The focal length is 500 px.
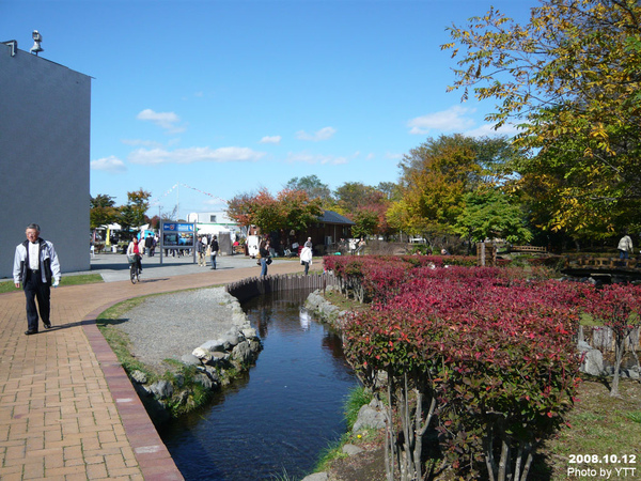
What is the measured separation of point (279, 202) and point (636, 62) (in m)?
28.8

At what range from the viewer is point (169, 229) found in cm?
2620

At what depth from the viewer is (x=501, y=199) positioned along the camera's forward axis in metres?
29.3

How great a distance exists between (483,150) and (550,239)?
2072 centimetres

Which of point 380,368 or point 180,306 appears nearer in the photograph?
point 380,368

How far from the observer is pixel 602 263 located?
49.3ft

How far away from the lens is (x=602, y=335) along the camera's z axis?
8.05 meters

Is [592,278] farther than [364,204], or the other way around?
[364,204]

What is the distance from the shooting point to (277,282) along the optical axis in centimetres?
2069

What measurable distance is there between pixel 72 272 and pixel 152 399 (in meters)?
16.5

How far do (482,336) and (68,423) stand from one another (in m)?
3.74

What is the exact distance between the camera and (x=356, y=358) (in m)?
4.16

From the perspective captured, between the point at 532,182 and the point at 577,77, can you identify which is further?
the point at 532,182

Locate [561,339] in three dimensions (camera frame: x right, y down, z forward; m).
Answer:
(1.86, 0.76, 3.85)

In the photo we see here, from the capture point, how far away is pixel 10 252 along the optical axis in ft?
58.5

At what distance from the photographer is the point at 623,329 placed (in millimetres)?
6250

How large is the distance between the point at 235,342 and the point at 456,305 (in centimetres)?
538

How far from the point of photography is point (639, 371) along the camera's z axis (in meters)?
6.71

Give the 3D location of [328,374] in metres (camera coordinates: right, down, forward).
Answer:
(0.15, 2.48, 9.24)

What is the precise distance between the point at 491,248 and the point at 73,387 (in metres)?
20.0

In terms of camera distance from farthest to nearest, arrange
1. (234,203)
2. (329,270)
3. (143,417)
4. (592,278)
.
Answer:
(234,203), (329,270), (592,278), (143,417)

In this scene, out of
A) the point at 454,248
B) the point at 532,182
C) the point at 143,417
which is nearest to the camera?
the point at 143,417

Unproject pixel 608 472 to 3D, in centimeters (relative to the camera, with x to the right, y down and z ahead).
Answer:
(240, 194, 417)
